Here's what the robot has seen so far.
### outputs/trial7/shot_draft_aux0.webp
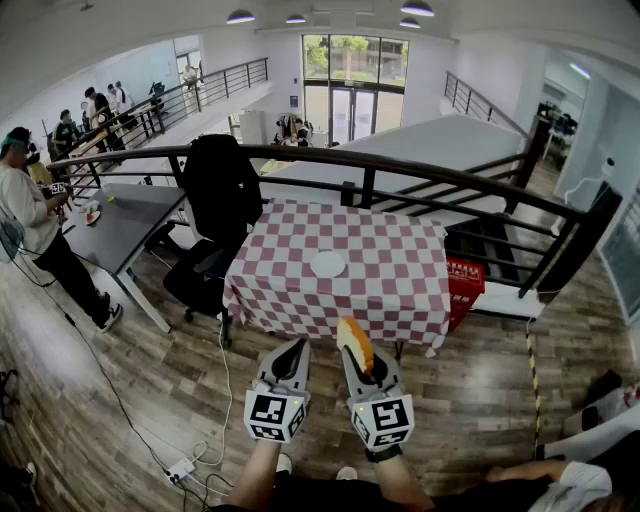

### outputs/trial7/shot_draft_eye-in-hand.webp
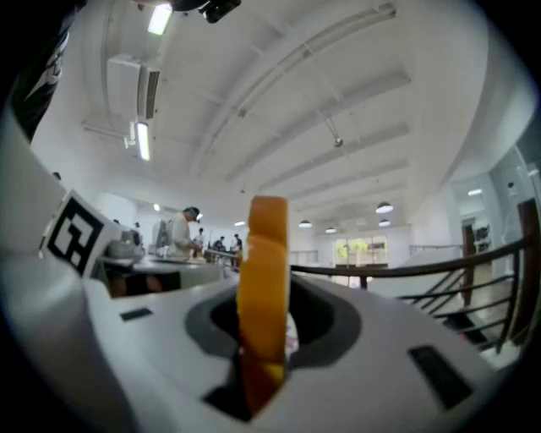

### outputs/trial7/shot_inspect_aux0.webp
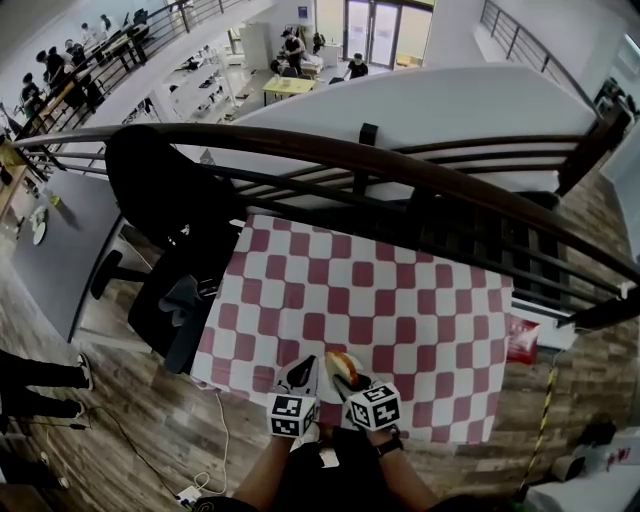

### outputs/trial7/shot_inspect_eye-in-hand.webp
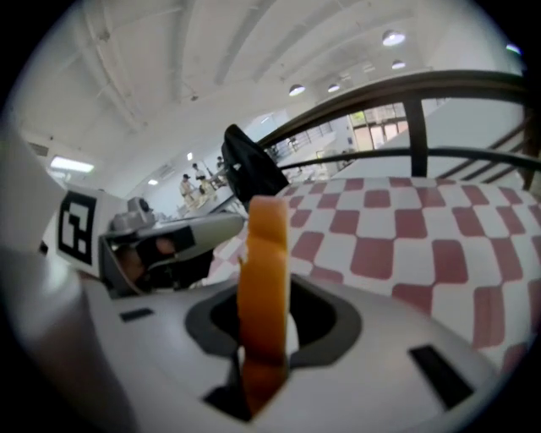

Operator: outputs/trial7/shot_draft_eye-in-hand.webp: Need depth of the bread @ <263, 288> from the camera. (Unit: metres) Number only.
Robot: 0.06
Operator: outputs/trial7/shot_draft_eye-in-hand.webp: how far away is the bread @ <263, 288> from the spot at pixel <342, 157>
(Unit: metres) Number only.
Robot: 3.90
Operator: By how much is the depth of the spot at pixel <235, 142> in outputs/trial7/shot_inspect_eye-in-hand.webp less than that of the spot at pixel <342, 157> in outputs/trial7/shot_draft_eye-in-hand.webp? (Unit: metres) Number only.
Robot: 2.53
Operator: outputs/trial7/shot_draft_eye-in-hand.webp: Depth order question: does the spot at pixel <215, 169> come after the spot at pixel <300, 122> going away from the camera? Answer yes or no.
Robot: Yes.
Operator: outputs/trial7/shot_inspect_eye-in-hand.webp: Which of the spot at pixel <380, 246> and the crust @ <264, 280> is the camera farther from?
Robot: spot at pixel <380, 246>
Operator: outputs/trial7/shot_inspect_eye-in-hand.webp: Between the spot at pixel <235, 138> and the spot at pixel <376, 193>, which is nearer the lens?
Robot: spot at pixel <376, 193>
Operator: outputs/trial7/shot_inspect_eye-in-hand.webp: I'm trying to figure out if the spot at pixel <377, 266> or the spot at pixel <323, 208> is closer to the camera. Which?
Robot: spot at pixel <377, 266>
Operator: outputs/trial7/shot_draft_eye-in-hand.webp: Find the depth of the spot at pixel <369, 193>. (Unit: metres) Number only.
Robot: 4.18
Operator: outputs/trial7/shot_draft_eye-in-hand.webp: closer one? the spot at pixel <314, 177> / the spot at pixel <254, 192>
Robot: spot at pixel <314, 177>
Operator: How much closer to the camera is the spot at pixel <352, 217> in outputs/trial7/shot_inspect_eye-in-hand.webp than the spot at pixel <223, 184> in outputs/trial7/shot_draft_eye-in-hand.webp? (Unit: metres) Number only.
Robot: 4.15
